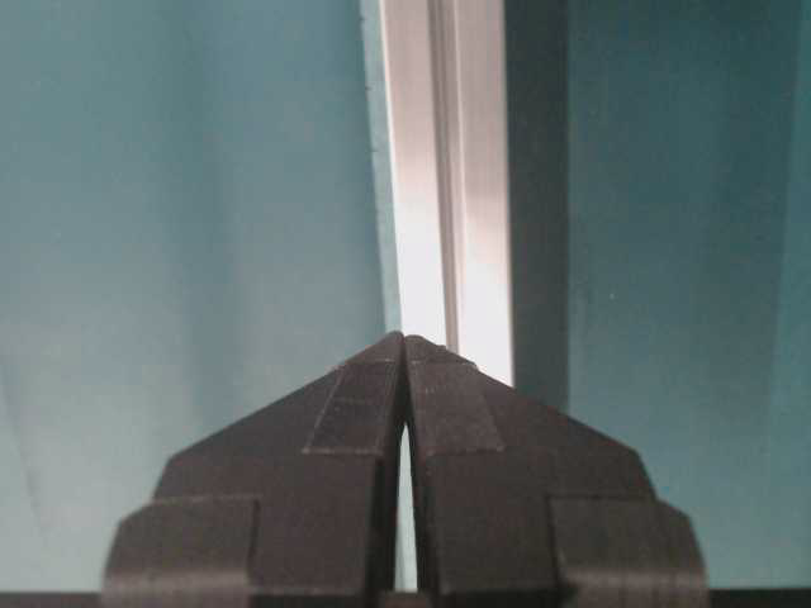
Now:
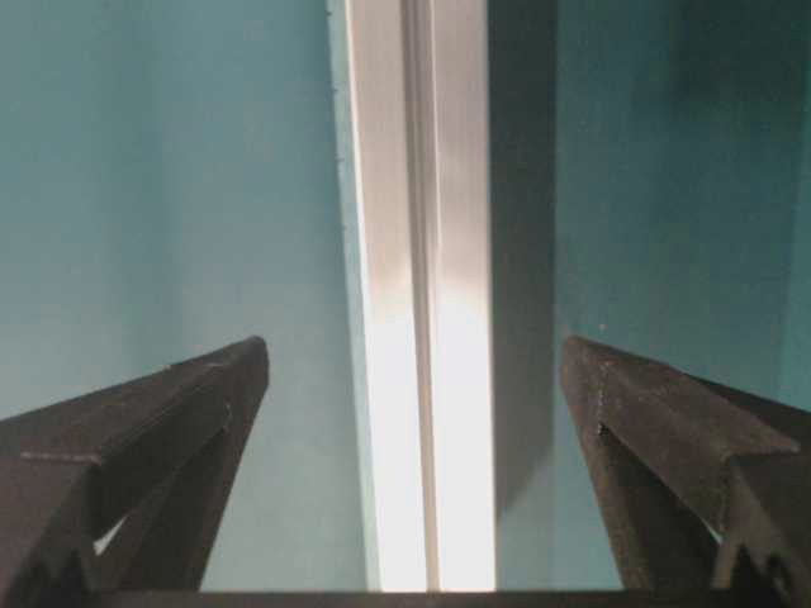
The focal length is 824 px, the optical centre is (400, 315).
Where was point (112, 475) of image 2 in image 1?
on the gripper
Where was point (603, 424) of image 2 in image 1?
on the gripper
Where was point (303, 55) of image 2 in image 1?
[340, 55]
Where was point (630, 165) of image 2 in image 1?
[636, 152]
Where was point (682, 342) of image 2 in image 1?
[685, 314]
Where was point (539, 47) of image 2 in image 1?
[553, 46]
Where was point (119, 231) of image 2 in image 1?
[174, 215]
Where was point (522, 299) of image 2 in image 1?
[539, 275]
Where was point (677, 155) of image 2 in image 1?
[679, 142]
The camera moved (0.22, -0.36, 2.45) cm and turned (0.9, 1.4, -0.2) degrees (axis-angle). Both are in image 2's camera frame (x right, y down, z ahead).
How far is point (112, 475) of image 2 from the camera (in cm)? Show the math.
Same point in image 1: it moves with the camera, so can't triangulate
Depth by eye ≈ 9.8 cm
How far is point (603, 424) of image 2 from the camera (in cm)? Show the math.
Same point in image 1: it moves with the camera, so can't triangulate
Depth by eye ≈ 13.6 cm
